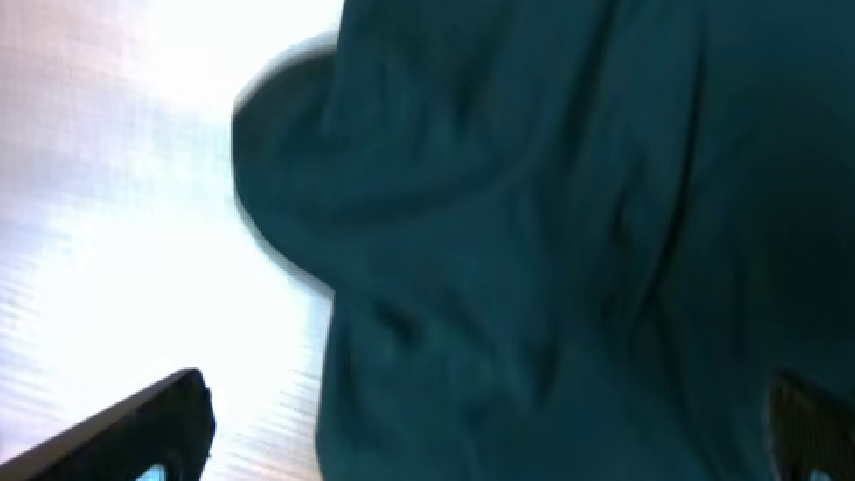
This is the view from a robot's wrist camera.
The fingertips would come level with the garment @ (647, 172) after a forward move of 8 inches.
In the photo, the garment is found to the right of the gripper.
